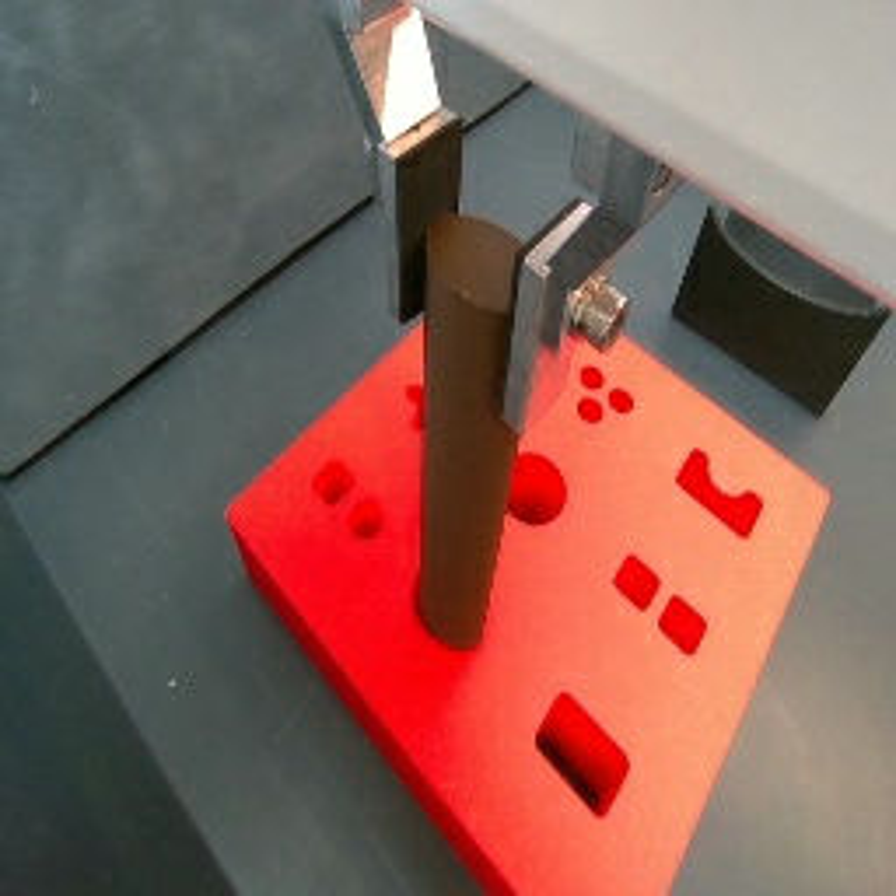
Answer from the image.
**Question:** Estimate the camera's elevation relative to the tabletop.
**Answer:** 11.2 inches

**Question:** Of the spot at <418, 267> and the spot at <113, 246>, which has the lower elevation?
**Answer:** The spot at <113, 246>

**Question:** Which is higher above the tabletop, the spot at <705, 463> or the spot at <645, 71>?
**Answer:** The spot at <645, 71>

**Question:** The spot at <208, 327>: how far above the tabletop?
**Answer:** 0.0 inches

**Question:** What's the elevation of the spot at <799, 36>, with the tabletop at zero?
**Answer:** 10.3 inches

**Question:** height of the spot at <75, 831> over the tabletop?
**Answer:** 2.6 inches

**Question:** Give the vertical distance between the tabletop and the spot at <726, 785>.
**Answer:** 0.0 inches

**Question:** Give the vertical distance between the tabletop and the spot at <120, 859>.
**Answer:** 2.1 inches

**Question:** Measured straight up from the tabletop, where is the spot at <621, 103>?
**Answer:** 9.8 inches

